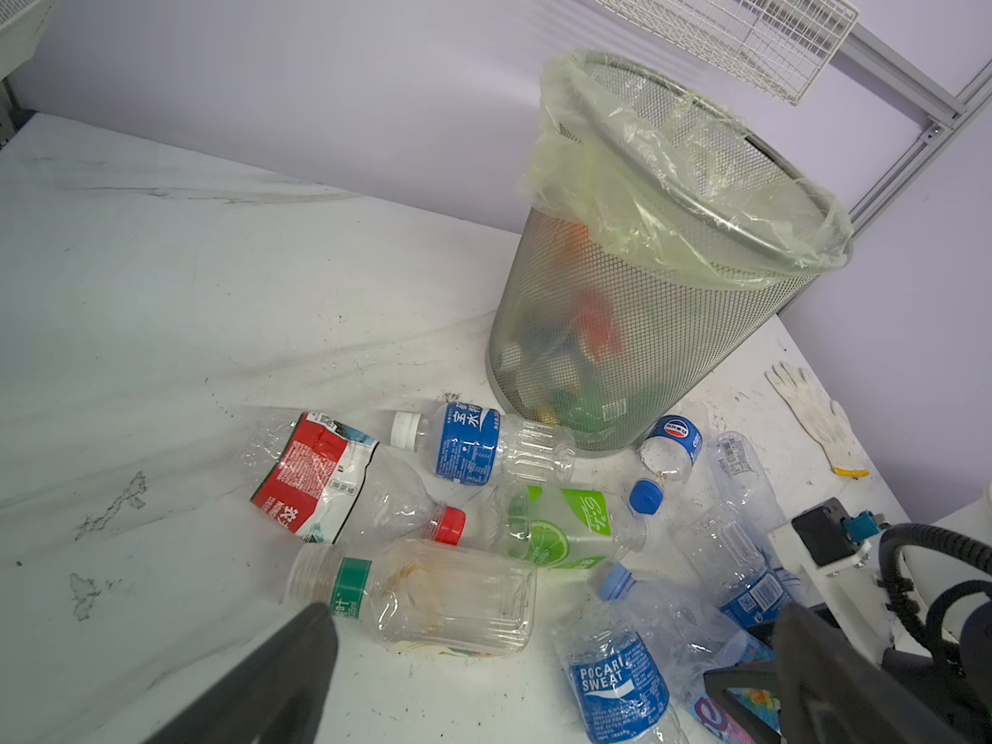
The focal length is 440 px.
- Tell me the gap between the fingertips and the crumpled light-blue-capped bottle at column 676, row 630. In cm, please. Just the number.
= 36.6
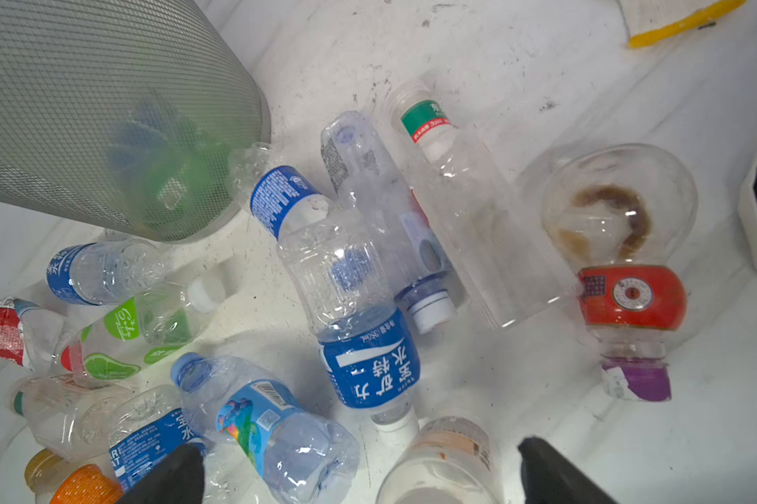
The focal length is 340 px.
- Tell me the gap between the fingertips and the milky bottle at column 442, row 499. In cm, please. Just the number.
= 6.5
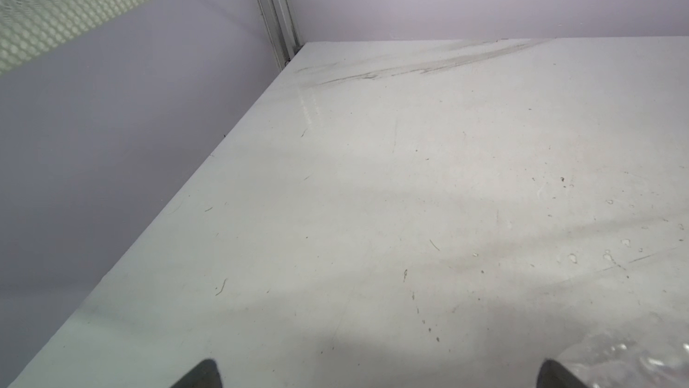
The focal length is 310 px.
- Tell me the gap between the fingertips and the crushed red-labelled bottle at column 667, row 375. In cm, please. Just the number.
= 13.6
